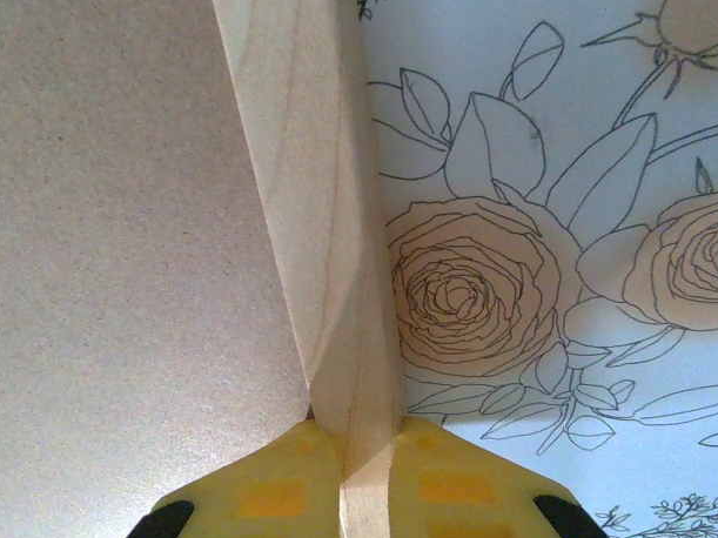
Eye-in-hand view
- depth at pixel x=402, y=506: 61 mm
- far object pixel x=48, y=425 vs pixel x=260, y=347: pixel x=48, y=425
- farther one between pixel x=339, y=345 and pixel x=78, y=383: pixel x=78, y=383
